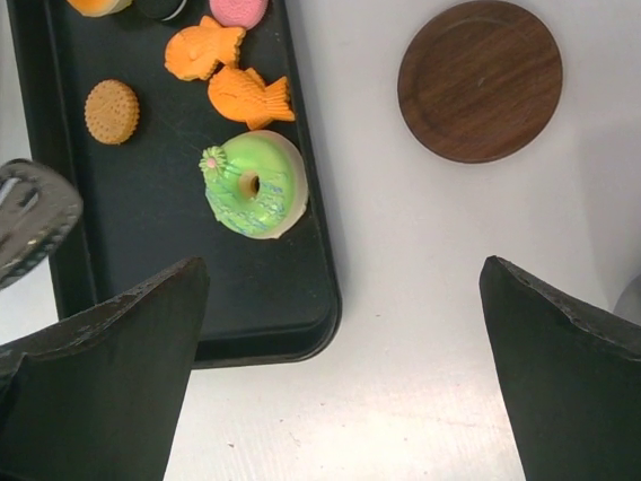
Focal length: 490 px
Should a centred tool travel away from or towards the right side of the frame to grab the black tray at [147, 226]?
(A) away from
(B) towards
(A) away from
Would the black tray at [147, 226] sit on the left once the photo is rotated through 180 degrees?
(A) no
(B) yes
(A) no
